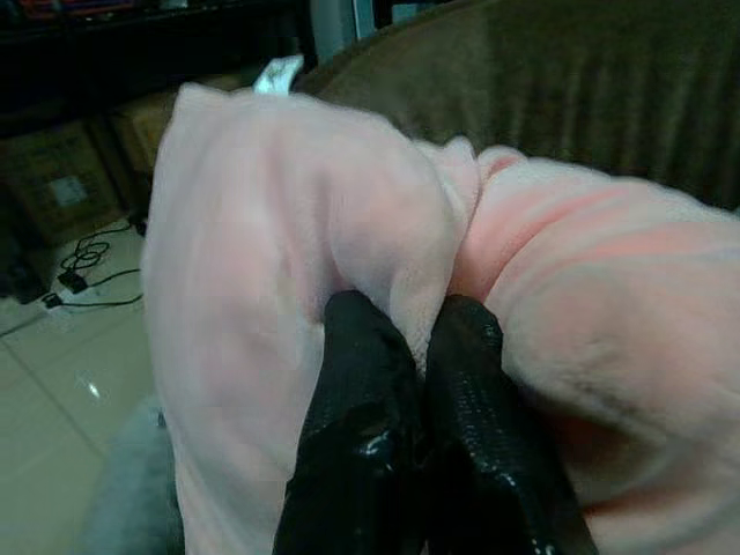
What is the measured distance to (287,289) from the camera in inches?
4.24

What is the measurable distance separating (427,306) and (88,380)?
123.7 centimetres

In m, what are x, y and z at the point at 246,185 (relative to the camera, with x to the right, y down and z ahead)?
(-0.033, -0.023, 0.123)

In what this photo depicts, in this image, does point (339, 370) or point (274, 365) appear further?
point (274, 365)

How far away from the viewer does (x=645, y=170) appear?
18.93 inches

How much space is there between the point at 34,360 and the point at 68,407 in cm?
24.6

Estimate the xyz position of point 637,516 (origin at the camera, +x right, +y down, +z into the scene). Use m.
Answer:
(0.037, 0.034, 0.066)

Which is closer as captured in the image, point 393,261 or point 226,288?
point 393,261

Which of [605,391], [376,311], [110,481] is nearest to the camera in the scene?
[605,391]

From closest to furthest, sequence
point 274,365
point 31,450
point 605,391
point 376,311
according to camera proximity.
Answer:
point 605,391 → point 376,311 → point 274,365 → point 31,450

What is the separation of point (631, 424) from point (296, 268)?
73mm

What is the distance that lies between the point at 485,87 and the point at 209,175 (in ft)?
1.551

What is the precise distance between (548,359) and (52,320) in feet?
5.078

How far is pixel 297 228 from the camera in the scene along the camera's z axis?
0.358 feet

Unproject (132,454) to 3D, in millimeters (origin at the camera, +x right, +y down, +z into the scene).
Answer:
(-245, 185, 477)

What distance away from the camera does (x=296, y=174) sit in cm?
11.2

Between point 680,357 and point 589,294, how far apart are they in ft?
0.044

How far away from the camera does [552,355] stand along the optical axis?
6.1cm

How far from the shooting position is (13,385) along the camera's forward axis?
1.107 m

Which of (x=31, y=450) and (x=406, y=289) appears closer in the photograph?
(x=406, y=289)

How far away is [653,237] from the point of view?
0.271 feet

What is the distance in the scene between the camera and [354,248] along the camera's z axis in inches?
3.71

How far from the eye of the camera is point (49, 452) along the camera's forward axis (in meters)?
0.937
